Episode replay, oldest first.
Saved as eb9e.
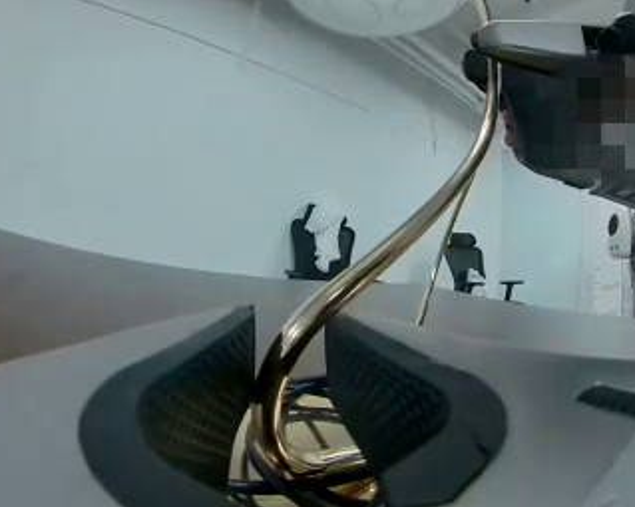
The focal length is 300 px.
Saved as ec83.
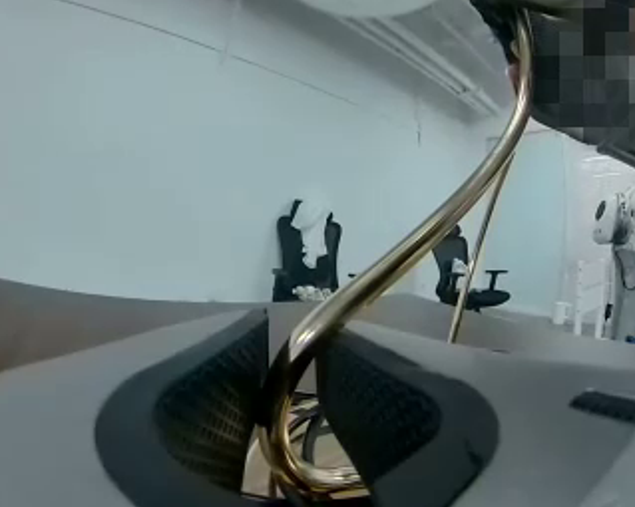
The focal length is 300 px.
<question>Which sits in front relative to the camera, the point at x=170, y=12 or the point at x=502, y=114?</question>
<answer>the point at x=170, y=12</answer>
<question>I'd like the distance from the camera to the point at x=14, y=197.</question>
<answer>4.1 feet</answer>
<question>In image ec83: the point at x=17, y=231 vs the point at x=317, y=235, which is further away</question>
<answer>the point at x=317, y=235</answer>
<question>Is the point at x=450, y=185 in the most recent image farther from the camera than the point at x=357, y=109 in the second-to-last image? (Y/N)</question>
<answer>Y</answer>
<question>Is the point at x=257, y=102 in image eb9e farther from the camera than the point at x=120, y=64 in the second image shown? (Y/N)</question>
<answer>Y</answer>
